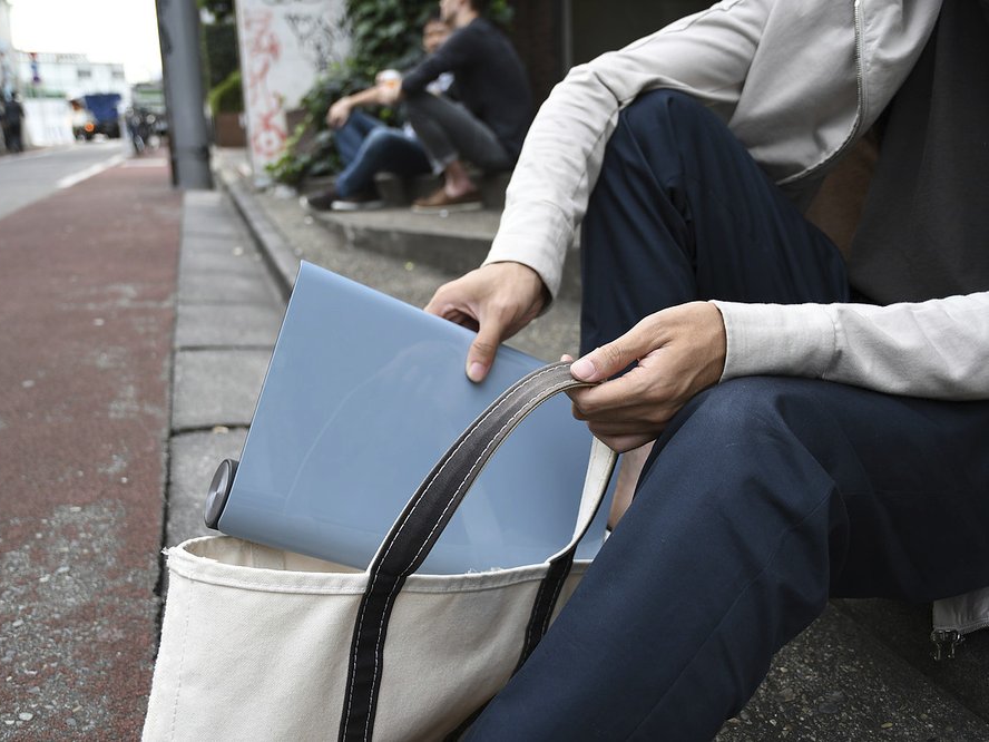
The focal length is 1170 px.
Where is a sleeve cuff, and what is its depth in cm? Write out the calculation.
Pixel: (777, 340)
Opposite edges: (726, 337), (836, 343)
Span in the image = √((836 − 726)² + (343 − 337)²) = 110 px
Physical span ≈ 9.1 cm
Distance = focal length × physical span ÷ span in the image = 1170 × 9.1 ÷ 110 = 96.8 cm
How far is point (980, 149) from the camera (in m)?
1.098
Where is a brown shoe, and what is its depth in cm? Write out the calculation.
Pixel: (449, 203)
Opposite edges: (411, 206), (482, 199)
Span in the image = √((482 − 411)² + (206 − 199)²) = 71 px
Physical span ≈ 23.6 cm
Distance = focal length × physical span ÷ span in the image = 1170 × 23.6 ÷ 71 = 388.9 cm
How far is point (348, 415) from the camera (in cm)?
98.6
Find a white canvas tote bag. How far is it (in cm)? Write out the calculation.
Pixel: (361, 621)
Opposite edges: (147, 714), (601, 497)
Span in the image = √((601 − 147)² + (714 − 497)²) = 503 px
Physical span ≈ 38.3 cm
Distance = focal length × physical span ÷ span in the image = 1170 × 38.3 ÷ 503 = 89.1 cm
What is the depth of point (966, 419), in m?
0.976
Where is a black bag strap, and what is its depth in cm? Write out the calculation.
Pixel: (430, 529)
Opposite edges: (340, 736), (547, 365)
Span in the image = √((547 − 340)² + (736 − 365)²) = 425 px
Physical span ≈ 32.4 cm
Distance = focal length × physical span ÷ span in the image = 1170 × 32.4 ÷ 425 = 89.2 cm
